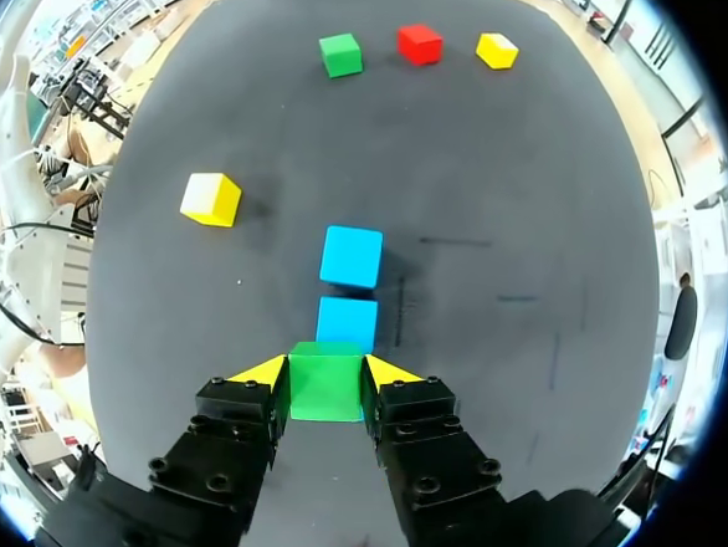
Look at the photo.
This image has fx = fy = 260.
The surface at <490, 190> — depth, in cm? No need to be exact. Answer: 17 centimeters.
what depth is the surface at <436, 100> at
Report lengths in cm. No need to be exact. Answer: 18 centimeters.
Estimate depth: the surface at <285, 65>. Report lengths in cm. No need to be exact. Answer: 19 centimeters.
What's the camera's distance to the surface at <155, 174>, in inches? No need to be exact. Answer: 7 inches.
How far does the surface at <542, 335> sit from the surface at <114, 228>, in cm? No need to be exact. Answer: 40 centimeters.
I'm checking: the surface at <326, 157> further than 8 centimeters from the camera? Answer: Yep.
